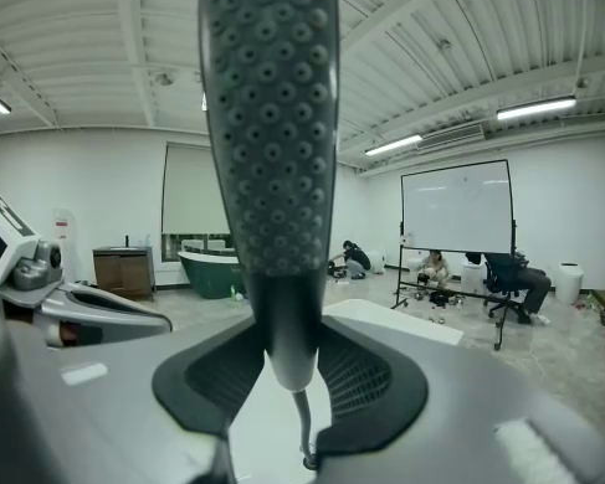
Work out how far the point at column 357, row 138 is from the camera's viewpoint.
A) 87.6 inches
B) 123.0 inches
B
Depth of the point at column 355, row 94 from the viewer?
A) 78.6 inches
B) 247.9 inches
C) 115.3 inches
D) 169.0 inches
A
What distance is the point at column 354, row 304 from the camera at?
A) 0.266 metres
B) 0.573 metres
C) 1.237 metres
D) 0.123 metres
C
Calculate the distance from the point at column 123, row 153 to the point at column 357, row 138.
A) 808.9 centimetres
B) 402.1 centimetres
B
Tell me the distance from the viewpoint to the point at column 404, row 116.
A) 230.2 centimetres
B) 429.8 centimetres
A
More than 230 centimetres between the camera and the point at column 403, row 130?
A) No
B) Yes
B
